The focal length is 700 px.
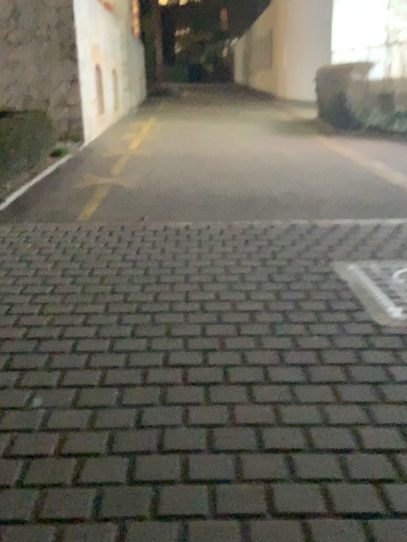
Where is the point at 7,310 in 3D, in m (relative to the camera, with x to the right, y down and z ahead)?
(-1.18, 0.24, 4.22)

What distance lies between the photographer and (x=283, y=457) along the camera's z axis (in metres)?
2.68

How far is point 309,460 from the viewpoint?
2653 mm

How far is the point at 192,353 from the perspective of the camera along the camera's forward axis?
3633 millimetres

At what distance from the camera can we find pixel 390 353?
362cm

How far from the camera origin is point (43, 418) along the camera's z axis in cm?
296

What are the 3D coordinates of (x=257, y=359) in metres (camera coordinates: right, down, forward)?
(0.28, 0.45, 3.55)

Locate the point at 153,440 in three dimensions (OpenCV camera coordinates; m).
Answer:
(-0.20, 0.68, 2.78)

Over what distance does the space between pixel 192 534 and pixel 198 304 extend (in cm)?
222

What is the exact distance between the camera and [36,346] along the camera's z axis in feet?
12.1

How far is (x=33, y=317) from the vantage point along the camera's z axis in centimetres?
411

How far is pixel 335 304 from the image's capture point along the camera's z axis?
4.33 metres

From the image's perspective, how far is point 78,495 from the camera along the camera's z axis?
2.42 m
